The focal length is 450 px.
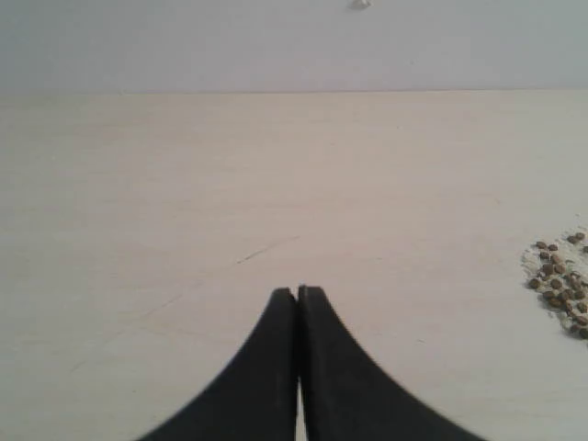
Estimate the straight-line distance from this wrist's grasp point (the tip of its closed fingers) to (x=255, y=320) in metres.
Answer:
0.22

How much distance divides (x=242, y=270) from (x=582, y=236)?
0.30 m

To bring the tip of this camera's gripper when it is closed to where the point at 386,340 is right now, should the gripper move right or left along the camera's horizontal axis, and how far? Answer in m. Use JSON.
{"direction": "right", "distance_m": 0.065}

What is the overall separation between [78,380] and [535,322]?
31.8cm

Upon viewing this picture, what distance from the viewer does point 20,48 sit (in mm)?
605

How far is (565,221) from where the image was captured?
1.412 feet

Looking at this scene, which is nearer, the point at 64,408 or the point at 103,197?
the point at 64,408

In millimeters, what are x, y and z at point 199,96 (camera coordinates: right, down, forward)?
(-133, -150, 654)

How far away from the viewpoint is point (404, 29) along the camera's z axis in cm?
61.9

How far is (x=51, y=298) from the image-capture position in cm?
34.7

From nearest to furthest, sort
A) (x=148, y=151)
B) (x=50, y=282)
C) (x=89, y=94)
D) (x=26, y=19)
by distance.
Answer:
(x=50, y=282) < (x=148, y=151) < (x=26, y=19) < (x=89, y=94)

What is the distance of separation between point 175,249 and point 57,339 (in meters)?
0.11

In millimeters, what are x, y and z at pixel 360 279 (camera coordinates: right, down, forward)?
(55, 64, 366)

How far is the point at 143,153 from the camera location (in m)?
0.52

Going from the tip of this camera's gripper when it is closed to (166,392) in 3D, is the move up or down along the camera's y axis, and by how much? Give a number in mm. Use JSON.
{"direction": "down", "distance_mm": 89}

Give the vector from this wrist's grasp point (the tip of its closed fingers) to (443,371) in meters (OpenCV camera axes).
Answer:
(0.098, 0.081, 0.181)

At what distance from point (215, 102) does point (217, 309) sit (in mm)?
373

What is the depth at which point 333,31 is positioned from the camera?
0.61m

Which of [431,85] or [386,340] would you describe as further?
[431,85]

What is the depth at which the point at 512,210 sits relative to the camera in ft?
1.45

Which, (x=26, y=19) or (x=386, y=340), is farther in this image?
(x=26, y=19)

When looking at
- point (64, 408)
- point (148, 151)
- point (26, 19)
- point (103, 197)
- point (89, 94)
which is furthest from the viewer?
point (89, 94)

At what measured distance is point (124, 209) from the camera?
1.430 ft

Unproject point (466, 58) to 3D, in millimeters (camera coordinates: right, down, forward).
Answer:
(249, -203, 653)

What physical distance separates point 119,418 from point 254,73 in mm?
490

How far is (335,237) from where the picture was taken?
0.41 metres

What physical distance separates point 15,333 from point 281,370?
0.32 m
